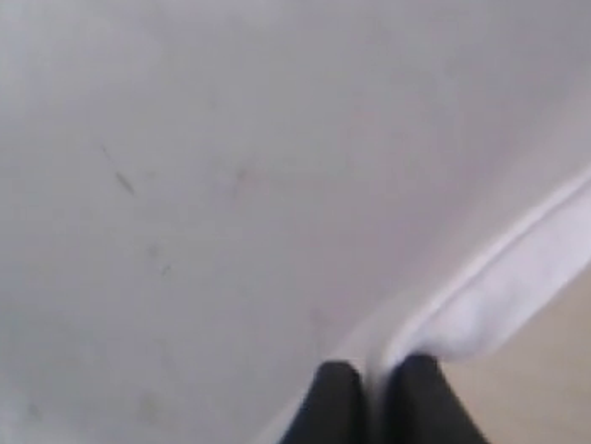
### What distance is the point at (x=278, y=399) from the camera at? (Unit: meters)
0.236 meters

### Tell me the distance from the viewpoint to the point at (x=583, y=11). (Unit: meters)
0.168 meters

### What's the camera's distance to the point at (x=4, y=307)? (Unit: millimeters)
274 millimeters

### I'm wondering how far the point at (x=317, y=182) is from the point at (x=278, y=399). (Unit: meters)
0.067 meters

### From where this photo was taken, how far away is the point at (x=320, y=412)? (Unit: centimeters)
9.9 centimeters

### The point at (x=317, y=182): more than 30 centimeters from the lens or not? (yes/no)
no

